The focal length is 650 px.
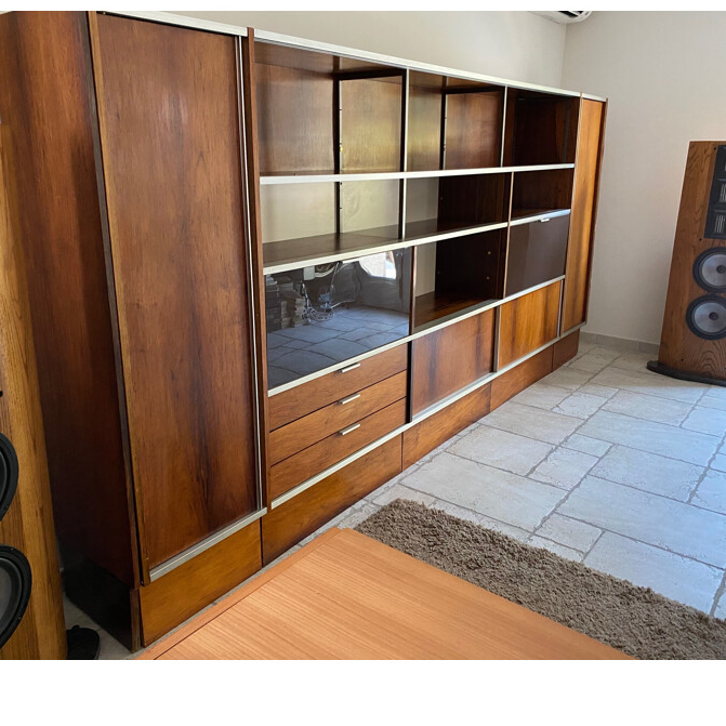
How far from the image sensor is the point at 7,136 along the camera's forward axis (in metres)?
1.31

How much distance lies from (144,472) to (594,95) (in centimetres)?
358

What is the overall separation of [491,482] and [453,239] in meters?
1.30

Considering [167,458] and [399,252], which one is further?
[399,252]

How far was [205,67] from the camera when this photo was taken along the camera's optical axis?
159cm

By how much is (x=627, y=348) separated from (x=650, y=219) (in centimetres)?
90

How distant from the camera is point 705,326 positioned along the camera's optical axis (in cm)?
389

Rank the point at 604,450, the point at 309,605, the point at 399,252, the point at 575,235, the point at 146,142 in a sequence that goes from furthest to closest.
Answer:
the point at 575,235
the point at 604,450
the point at 399,252
the point at 146,142
the point at 309,605

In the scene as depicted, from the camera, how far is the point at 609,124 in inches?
170

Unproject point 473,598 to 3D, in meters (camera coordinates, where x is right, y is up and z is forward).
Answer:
(0.21, -0.44, 1.25)

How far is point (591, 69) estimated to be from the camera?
14.2ft

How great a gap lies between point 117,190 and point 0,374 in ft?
1.56

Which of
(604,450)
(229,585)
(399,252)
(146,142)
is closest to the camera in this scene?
(146,142)

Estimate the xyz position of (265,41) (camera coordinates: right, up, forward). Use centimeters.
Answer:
(-26, 87, 173)

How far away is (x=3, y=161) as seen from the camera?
1295 millimetres

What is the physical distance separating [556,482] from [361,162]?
1580mm

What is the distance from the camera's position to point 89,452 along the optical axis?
1747 mm

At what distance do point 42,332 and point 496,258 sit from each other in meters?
2.20

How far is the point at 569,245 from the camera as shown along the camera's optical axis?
3937 millimetres

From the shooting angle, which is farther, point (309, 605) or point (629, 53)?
point (629, 53)

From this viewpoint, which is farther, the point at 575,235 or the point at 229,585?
the point at 575,235

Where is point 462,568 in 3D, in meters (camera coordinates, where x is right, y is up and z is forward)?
(0.32, -0.66, 2.15)

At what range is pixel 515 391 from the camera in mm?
3720
